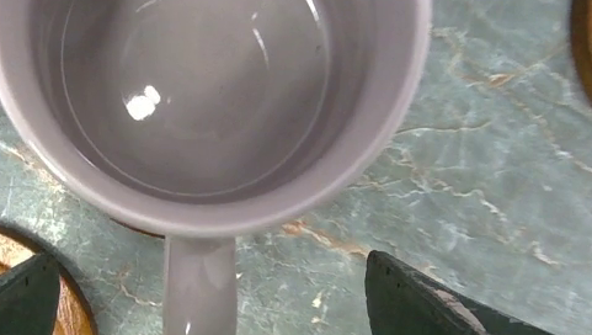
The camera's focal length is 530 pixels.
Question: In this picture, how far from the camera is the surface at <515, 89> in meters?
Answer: 0.232 meters

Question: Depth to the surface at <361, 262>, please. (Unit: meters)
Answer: 0.217 meters

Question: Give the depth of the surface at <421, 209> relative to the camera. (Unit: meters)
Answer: 0.223 meters

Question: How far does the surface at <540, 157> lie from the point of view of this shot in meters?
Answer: 0.235 meters

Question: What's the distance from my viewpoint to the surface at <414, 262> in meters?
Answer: 0.222 meters

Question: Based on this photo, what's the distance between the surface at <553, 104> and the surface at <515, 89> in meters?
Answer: 0.018 meters

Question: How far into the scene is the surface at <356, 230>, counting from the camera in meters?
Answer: 0.216 meters

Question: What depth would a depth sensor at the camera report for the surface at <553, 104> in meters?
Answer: 0.237 meters

